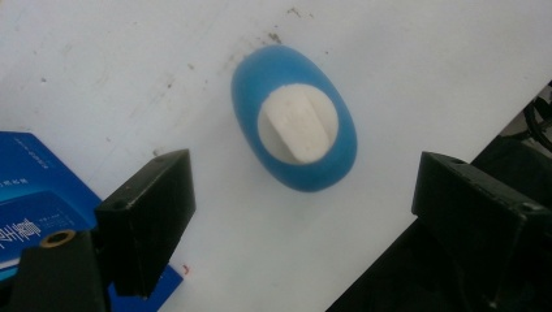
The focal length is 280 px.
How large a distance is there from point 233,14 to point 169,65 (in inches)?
3.45

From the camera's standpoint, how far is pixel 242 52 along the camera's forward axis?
11.82 inches

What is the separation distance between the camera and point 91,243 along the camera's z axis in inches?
2.52

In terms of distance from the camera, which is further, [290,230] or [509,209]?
[290,230]

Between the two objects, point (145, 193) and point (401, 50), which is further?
point (401, 50)

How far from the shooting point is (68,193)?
290 millimetres

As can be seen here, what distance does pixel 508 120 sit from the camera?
0.937 feet

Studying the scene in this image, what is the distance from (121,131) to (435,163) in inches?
12.56

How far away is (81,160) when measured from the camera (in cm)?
32.1

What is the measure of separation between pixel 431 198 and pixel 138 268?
0.09 meters

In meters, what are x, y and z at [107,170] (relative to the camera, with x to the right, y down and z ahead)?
(-0.192, 0.017, 0.319)

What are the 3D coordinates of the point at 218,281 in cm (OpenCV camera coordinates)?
(-6.6, 14.1, 31.7)

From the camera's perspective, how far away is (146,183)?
0.08 meters

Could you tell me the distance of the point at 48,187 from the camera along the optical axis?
0.904 feet

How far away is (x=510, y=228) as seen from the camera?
2.51 inches

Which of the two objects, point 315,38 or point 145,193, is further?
point 315,38

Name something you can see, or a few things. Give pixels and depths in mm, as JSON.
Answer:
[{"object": "bottle", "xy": [294, 128], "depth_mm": 105}, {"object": "blue carton", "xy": [31, 195], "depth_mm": 254}]

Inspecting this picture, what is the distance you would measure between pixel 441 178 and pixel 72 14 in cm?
39.4
